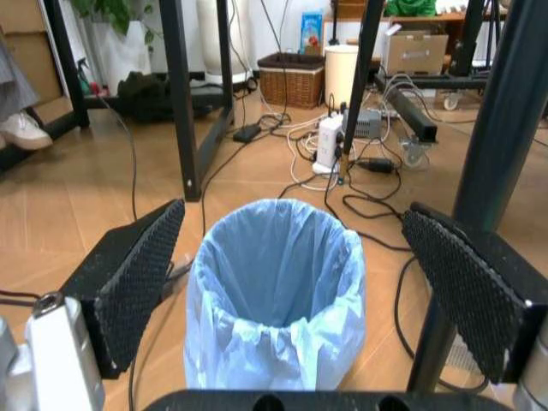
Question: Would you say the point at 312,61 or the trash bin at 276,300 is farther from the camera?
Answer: My answer is the point at 312,61.

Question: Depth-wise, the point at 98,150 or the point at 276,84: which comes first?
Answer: The point at 98,150 is in front.

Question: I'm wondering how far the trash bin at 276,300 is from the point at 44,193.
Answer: Best guess: 1.07 metres.

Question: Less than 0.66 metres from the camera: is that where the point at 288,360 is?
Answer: yep

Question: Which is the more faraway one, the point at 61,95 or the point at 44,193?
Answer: The point at 61,95, I'd say.

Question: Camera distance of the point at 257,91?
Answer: It's about 2.16 metres away.

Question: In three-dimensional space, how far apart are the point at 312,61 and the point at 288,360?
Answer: I get 1.88 metres.

